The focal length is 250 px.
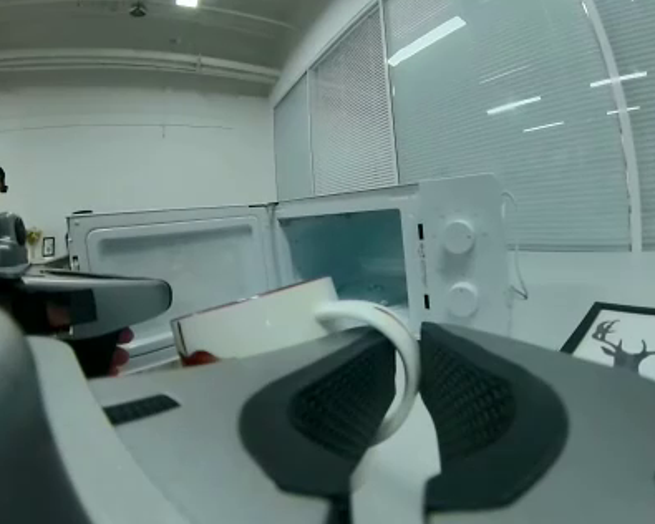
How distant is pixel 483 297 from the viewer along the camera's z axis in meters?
0.257

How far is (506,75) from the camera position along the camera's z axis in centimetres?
61.2

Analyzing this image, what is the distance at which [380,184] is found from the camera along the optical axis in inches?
56.31

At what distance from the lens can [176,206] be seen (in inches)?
112.53

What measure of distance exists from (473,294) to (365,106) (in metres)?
1.559

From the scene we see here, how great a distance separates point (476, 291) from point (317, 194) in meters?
2.067

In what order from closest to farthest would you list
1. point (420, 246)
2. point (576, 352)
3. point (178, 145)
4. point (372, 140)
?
1. point (576, 352)
2. point (420, 246)
3. point (372, 140)
4. point (178, 145)

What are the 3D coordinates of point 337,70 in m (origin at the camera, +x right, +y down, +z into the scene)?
(-0.010, -1.475, 1.628)

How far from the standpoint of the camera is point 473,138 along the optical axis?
82.5cm

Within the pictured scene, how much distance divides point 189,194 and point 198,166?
1.137 feet

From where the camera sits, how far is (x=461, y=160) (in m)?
0.904

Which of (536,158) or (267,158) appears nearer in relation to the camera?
(536,158)

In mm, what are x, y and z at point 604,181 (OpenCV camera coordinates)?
(847, -209, 440)

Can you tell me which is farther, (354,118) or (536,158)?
(354,118)

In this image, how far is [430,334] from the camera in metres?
0.096

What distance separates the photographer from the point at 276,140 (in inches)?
120.65

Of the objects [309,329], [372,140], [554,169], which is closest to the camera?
[309,329]

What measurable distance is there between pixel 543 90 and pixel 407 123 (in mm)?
718

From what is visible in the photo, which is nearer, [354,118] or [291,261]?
[291,261]

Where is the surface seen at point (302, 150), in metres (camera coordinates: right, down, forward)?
(-0.287, -1.081, 2.369)

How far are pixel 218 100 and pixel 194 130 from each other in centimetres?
49.9

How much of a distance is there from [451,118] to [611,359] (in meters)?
1.091

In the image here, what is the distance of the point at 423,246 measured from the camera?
1.066 feet
